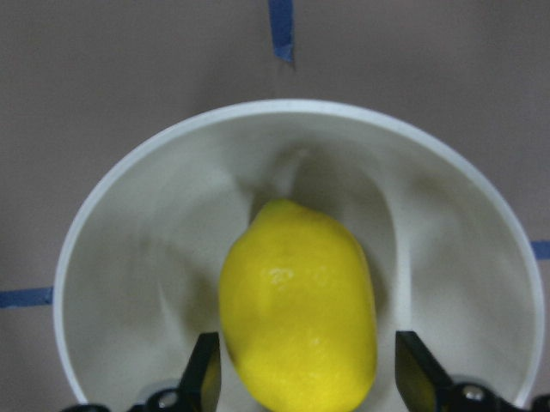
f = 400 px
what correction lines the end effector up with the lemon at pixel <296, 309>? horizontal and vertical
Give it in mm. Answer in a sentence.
Go 5 mm to the left and 25 mm up.

